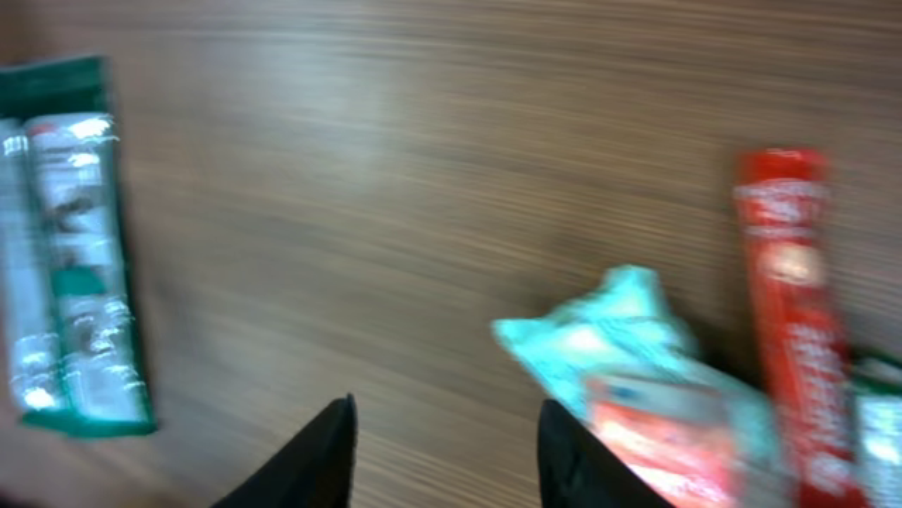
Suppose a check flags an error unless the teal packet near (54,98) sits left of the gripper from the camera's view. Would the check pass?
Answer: Yes
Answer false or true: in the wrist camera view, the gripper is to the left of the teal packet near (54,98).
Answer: False
